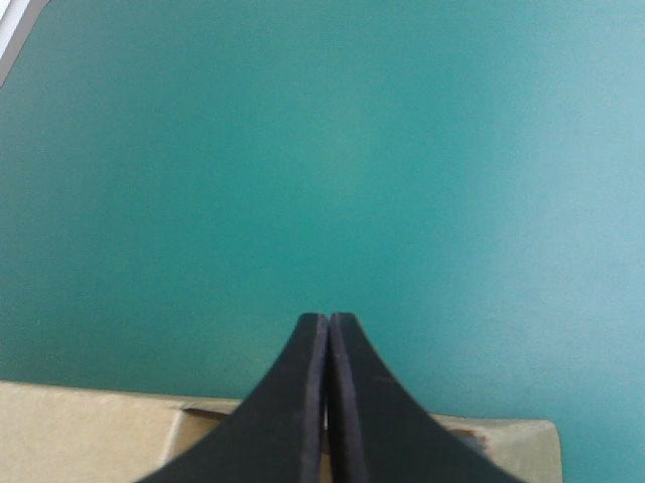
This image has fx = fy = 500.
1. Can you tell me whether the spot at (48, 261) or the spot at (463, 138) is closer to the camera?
The spot at (463, 138).
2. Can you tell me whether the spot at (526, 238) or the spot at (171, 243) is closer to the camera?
The spot at (526, 238).
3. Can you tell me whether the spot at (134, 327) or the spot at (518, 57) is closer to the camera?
The spot at (518, 57).
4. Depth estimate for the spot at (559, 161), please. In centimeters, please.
33.0 centimetres.
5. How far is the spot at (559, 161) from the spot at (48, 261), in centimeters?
50.1 centimetres.
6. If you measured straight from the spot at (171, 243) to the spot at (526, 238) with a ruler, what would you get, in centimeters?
30.6 centimetres.
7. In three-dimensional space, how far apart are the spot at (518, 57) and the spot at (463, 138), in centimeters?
7.2 centimetres.
